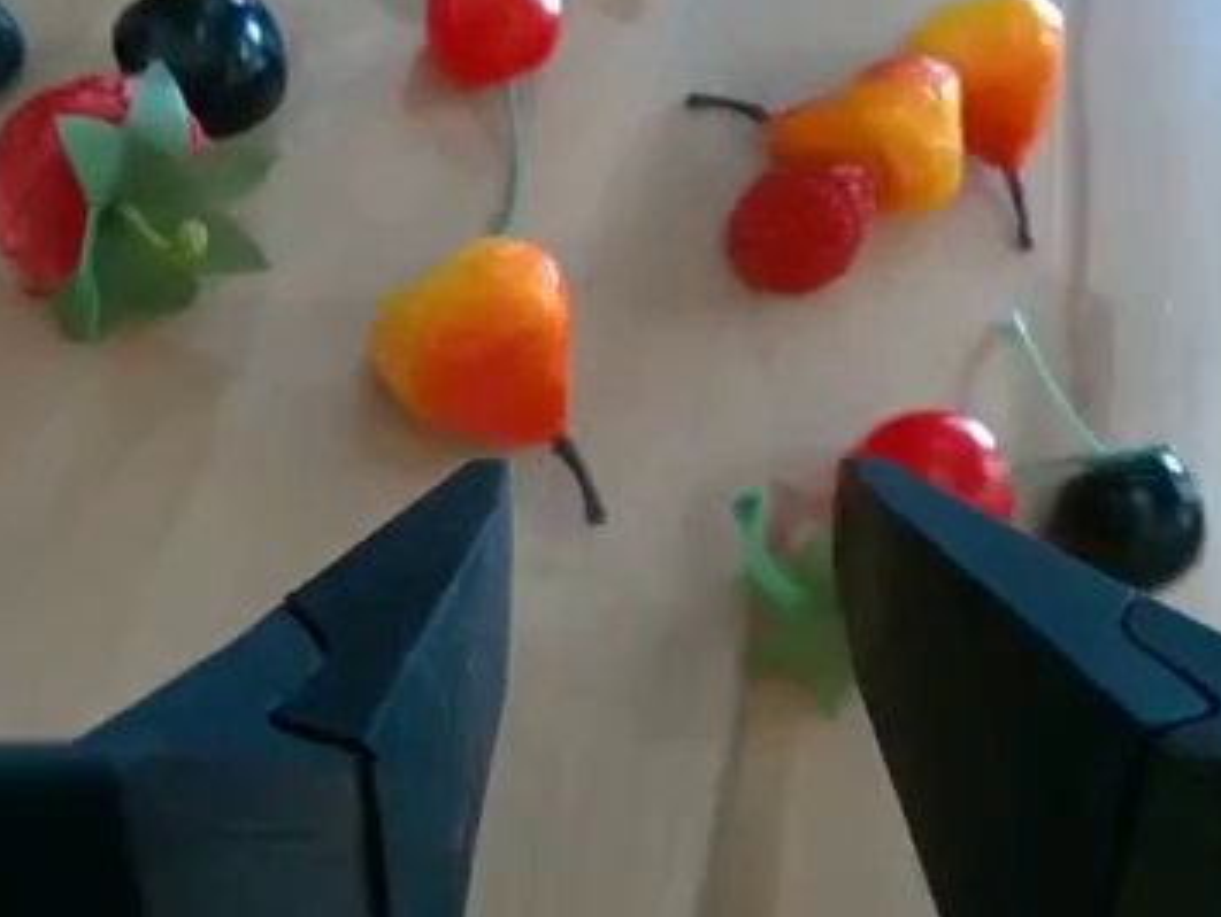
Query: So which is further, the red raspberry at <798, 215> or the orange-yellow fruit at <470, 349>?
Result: the red raspberry
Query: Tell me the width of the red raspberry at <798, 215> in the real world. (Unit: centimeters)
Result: 2.3 centimeters
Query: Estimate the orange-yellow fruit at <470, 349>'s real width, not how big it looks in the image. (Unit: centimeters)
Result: 2.8 centimeters
